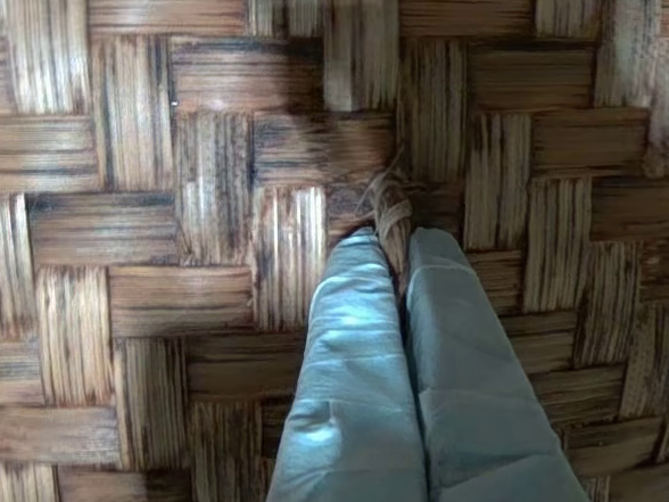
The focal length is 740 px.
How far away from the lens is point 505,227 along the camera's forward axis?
6.55 inches

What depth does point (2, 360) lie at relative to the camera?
6.51 inches

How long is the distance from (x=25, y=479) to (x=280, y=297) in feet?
0.246

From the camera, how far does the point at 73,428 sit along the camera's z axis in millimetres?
171

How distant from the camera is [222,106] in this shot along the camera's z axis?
0.158 m

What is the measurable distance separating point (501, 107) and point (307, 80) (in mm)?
45

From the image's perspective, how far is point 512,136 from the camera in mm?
168

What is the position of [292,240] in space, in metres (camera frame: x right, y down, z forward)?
(-0.009, -0.002, 0.166)

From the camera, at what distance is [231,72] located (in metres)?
0.156

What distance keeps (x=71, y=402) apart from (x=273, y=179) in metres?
0.070

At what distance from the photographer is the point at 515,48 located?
0.164 metres

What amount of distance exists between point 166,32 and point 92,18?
0.049ft

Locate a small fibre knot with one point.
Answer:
(389, 208)

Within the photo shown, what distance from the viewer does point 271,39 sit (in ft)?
0.507

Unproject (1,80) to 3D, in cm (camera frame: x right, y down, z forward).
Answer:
(-6.9, -3.5, 15.1)
